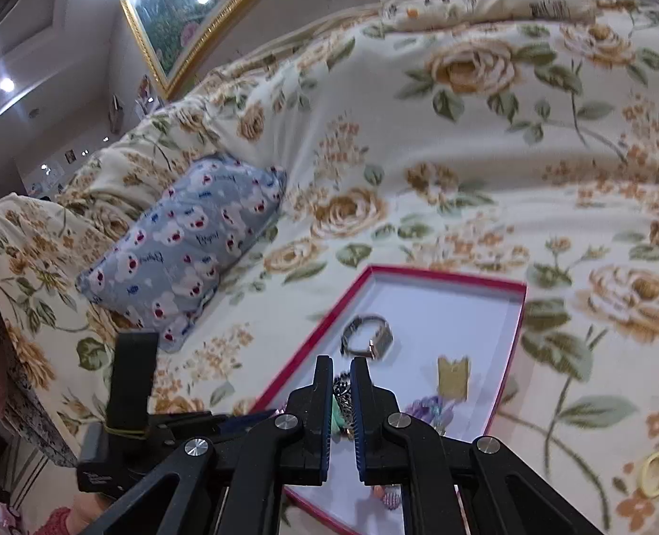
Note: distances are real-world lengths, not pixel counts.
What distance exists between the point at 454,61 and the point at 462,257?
1.179 feet

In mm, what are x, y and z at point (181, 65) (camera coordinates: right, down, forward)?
(-772, -1066, 1105)

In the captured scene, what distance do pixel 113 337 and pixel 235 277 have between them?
0.34 meters

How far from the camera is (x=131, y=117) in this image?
1851 millimetres

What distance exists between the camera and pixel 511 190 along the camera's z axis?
42.9cm

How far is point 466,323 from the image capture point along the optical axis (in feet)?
0.95

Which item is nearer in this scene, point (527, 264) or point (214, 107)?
point (527, 264)

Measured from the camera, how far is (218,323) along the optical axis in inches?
21.57

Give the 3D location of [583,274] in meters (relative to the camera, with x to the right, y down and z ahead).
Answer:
(0.297, 0.001, 0.247)

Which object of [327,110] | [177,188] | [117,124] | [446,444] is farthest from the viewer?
[117,124]

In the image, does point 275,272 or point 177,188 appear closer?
point 275,272

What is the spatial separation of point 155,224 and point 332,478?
0.65m

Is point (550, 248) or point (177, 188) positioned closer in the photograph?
point (550, 248)

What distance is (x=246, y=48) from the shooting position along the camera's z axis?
34.32 inches

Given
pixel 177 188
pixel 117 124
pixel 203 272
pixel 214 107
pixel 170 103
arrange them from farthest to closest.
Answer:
pixel 117 124, pixel 170 103, pixel 214 107, pixel 177 188, pixel 203 272

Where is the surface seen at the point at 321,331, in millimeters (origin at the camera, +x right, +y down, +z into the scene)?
(-10, 75, 340)

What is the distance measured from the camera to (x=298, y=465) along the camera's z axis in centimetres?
6.2

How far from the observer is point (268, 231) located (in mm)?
757

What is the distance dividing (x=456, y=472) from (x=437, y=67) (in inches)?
22.54

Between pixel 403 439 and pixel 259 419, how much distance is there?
7.70 inches

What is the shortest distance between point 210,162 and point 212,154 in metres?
0.07

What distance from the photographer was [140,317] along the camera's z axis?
0.55 metres

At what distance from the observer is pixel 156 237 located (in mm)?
588
